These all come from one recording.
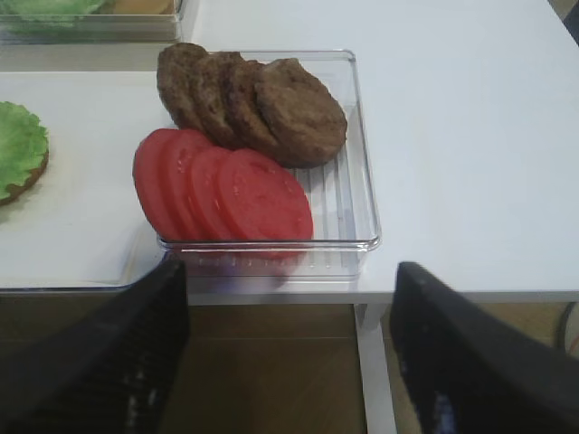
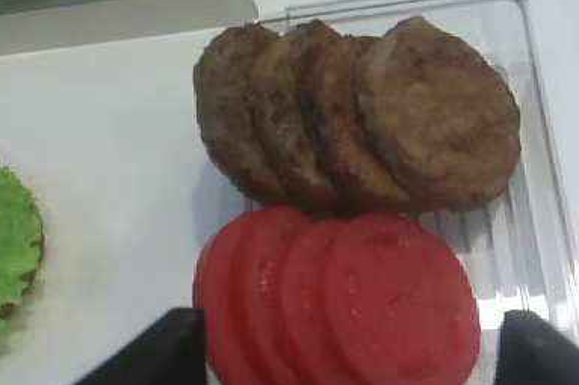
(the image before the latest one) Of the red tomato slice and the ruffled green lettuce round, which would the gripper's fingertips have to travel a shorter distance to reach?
the red tomato slice

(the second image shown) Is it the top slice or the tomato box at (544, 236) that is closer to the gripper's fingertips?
the top slice

